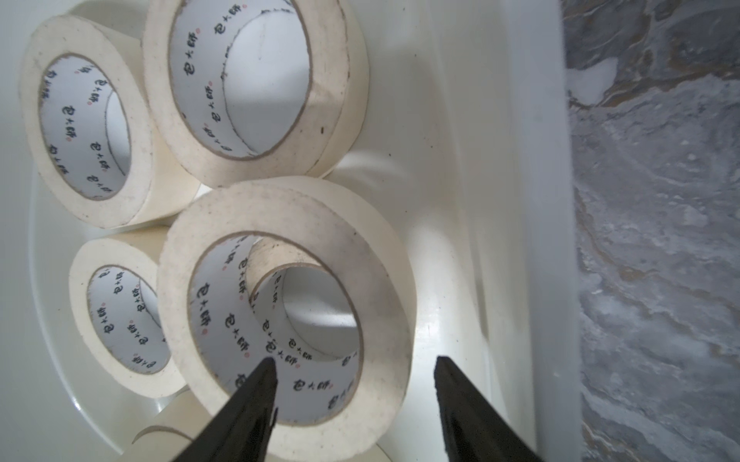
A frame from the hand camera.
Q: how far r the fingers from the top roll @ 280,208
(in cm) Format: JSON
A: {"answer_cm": 6.3}
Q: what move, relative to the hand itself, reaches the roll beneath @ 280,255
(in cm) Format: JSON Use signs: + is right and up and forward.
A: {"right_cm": -4.1, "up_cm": 1.5, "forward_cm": 5.1}
